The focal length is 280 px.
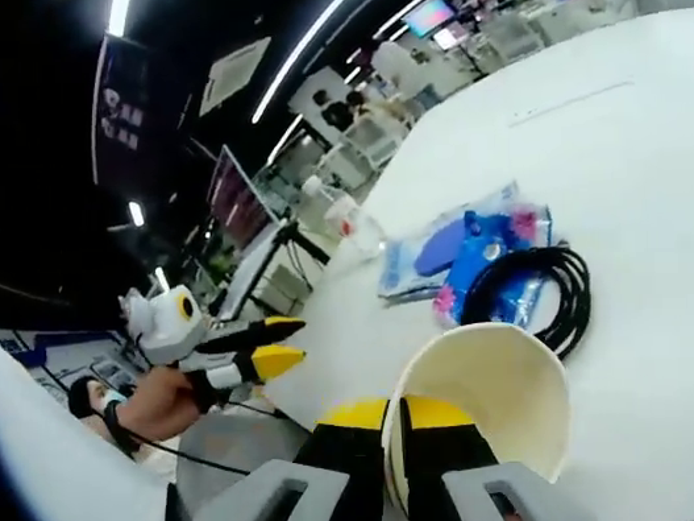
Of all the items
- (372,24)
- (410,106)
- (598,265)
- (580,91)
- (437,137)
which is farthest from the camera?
(372,24)

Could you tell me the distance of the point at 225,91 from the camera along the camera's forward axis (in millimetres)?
2811

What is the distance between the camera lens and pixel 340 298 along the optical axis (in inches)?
19.88

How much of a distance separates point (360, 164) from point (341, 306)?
372.3 cm

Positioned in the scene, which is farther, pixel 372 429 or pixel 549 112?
pixel 549 112

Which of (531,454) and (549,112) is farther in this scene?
(549,112)

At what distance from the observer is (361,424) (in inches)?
3.06

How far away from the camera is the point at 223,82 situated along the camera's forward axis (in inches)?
100.78

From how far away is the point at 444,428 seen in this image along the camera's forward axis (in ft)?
0.232

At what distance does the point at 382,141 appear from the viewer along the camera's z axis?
255.6 centimetres

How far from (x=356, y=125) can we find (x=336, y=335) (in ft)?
8.400

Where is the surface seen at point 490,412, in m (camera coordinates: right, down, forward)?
(0.066, 0.074, 0.106)

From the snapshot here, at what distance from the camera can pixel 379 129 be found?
97.02 inches

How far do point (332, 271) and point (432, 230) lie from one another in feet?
0.998

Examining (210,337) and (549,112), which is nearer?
(210,337)

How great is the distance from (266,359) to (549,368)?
223mm

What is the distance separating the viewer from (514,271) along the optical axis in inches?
8.50

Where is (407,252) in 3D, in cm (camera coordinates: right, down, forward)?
(8.6, -1.1, 39.0)

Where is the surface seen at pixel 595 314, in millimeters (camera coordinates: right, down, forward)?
(181, 41, 141)

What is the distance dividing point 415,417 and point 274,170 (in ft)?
18.676

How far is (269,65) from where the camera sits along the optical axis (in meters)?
3.517

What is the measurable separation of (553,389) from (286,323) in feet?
0.910

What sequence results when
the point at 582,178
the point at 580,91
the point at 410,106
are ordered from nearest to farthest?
the point at 582,178
the point at 580,91
the point at 410,106
